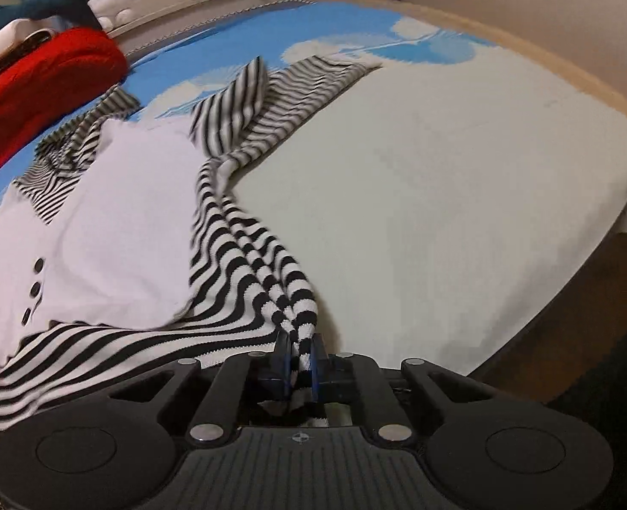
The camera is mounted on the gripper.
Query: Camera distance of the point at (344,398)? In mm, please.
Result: 91 mm
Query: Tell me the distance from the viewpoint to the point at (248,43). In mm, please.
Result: 696 mm
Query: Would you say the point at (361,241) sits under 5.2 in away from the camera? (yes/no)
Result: No
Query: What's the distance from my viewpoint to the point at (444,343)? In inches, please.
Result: 7.4 in
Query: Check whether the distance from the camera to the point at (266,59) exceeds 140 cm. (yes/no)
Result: No
